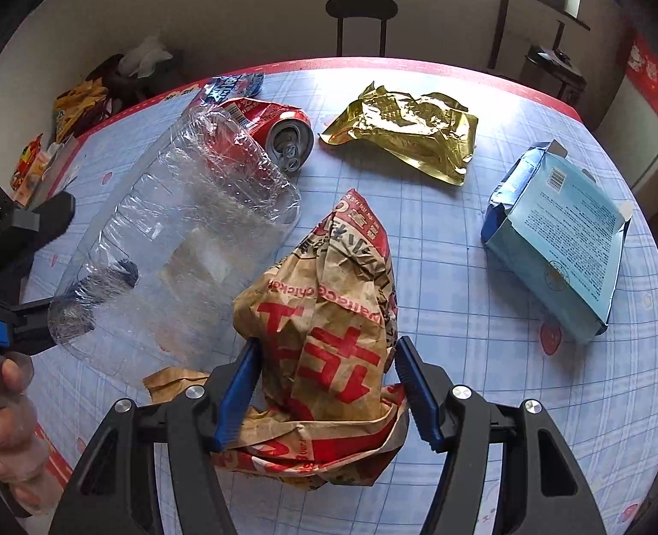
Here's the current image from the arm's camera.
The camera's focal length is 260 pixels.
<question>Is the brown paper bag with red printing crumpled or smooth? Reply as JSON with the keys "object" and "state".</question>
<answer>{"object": "brown paper bag", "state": "crumpled"}</answer>
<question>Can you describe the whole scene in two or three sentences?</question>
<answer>A dark gripper with two fingers reaches over a table covered with a checked cloth, where assorted packaging waste is spread out. There is a crumpled brown and red paper bag, a clear plastic container, a drink can, a shiny foil wrapper and a small box. Part of a person's hand shows at the left edge, and a dark chair or stool stands in the background.</answer>
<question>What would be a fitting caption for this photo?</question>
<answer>A robot-style gripper reaches toward discarded packaging on a table.</answer>
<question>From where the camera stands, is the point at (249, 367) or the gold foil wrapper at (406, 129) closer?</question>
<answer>Of the point at (249, 367) and the gold foil wrapper at (406, 129), the lower depth value goes to the point at (249, 367).</answer>
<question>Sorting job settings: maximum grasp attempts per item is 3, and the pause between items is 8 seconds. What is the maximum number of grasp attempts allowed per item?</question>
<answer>The maximum is 3 grasp attempts per item.</answer>
